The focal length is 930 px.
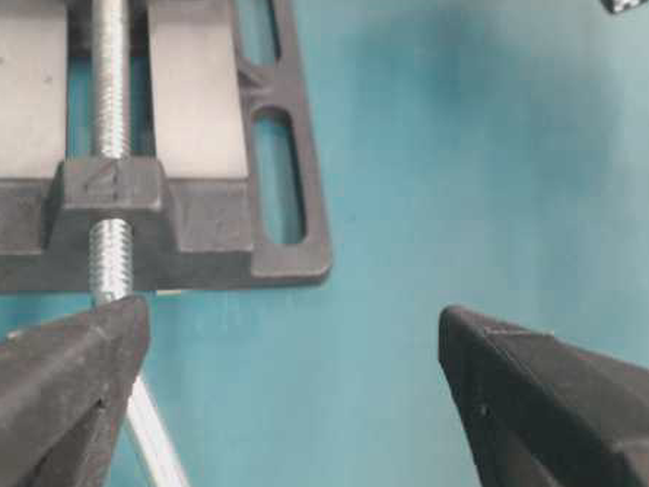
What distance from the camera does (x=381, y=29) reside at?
43.1 centimetres

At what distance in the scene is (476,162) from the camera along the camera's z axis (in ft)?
1.30

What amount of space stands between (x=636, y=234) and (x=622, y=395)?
0.30 meters

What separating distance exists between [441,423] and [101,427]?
0.21 m

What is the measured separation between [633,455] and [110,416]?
3.19 inches

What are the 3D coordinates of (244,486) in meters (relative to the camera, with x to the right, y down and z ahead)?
(-0.026, 0.080, 0.303)

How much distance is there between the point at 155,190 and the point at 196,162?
0.04 m

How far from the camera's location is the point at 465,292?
1.184ft

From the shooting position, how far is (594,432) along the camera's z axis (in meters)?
0.10

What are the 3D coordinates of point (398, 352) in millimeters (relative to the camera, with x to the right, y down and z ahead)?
(27, 40, 341)

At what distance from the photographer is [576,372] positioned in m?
0.12

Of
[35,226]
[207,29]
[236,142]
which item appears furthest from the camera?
[207,29]

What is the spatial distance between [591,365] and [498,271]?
0.25 meters

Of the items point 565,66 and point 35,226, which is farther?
point 565,66

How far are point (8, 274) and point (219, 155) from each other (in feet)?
0.28

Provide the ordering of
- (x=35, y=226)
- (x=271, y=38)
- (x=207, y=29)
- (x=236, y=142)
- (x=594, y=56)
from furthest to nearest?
(x=594, y=56)
(x=271, y=38)
(x=207, y=29)
(x=236, y=142)
(x=35, y=226)

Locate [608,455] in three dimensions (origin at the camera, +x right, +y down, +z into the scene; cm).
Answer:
(3.0, 2.3, 10.0)

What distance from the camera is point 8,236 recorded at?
0.31 m

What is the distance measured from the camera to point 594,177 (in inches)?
16.00

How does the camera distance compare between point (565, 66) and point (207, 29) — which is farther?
point (565, 66)

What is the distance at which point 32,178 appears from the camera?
319 millimetres

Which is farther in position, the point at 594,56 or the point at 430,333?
the point at 594,56

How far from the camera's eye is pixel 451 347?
0.16 m
